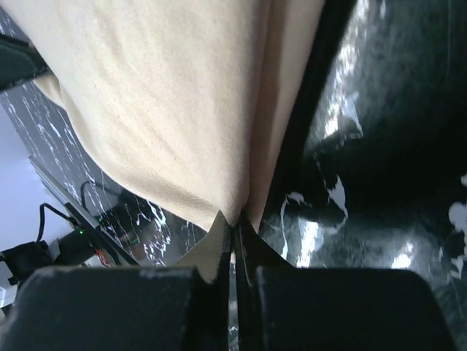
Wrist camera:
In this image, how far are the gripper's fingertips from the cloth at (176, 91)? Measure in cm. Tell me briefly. Around 6.7 cm, I'd say.
